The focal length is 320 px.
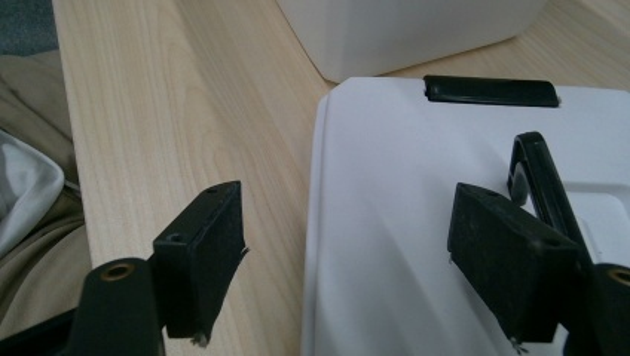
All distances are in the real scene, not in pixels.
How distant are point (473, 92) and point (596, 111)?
0.064 m

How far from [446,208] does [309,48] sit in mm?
128

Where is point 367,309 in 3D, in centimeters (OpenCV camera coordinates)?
(1.9, 4.8, 11.7)

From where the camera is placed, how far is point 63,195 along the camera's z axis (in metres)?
0.267

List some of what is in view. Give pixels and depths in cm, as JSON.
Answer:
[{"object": "black latch", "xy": [491, 91], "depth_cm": 16.5}, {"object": "bin", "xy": [415, 28], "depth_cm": 17.6}]

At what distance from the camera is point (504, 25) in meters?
0.208

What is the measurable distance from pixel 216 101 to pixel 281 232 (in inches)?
3.63

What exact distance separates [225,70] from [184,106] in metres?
0.036

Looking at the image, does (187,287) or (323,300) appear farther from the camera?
(323,300)

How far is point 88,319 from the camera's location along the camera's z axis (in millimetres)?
52

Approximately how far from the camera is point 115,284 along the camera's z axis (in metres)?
0.061

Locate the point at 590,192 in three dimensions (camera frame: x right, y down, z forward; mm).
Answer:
(126, 7, 147)

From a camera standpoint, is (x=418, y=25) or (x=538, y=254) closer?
(x=538, y=254)

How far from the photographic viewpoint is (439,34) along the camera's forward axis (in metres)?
0.188

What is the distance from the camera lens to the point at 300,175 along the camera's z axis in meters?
0.173

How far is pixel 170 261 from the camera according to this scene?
6.7 cm

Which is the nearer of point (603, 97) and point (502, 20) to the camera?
point (603, 97)

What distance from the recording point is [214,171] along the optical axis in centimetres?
17.2
